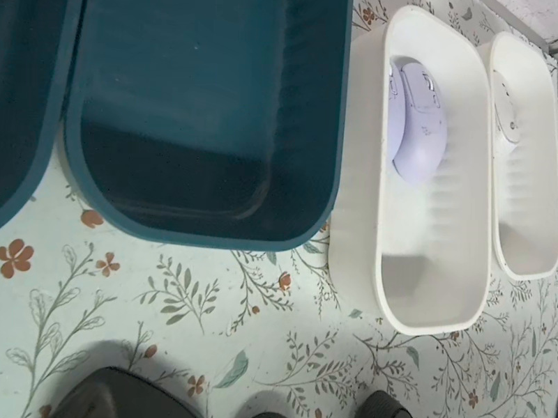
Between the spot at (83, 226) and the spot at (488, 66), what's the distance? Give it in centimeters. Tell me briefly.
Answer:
Just about 37.7 cm.
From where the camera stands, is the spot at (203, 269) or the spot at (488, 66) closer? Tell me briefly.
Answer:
Looks like the spot at (203, 269).
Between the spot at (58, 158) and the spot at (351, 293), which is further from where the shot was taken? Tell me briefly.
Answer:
the spot at (351, 293)
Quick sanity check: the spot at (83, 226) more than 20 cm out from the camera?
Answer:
yes
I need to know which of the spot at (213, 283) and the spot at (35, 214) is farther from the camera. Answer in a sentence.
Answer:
The spot at (213, 283) is farther.
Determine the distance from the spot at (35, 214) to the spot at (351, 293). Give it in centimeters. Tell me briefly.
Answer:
Around 21.8 cm.
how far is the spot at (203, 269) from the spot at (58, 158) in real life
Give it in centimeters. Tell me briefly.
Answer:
Around 10.9 cm.
